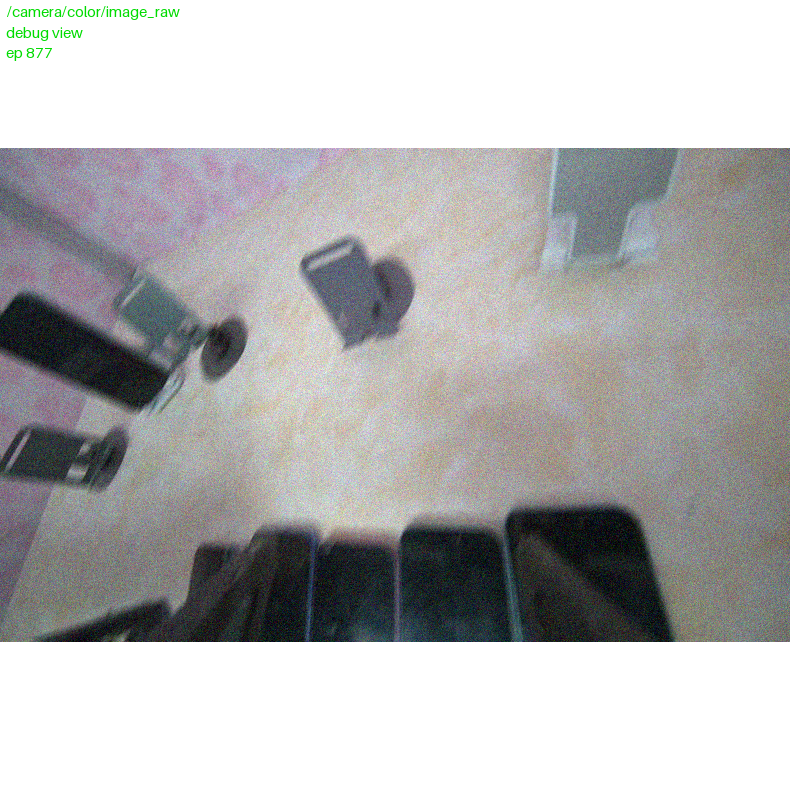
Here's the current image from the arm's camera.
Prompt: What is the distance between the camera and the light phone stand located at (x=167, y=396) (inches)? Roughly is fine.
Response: Approx. 15 inches.

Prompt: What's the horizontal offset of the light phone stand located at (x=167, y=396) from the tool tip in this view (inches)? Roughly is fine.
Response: Left by 12 inches.

